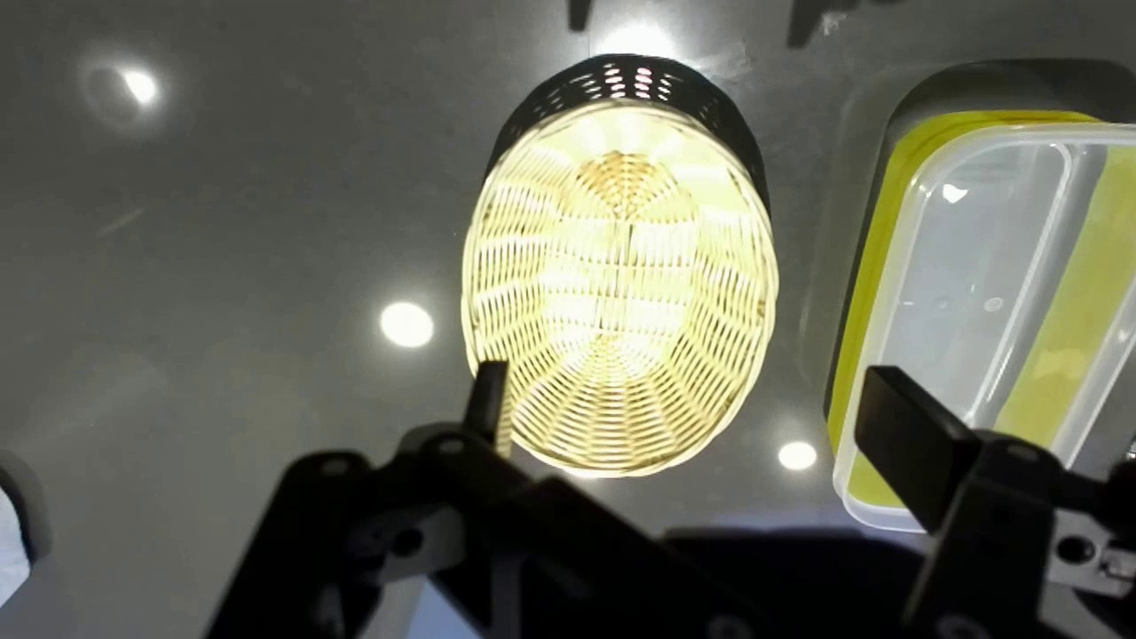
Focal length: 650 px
Operator: For the pale woven bowl @ (612, 292), is its width over 7 centimetres?
[A] No
[B] Yes
Robot: [B] Yes
Operator: From the camera, how far is the yellow box @ (984, 311)?
[A] 25.3 centimetres
[B] 37.2 centimetres
Robot: [B] 37.2 centimetres
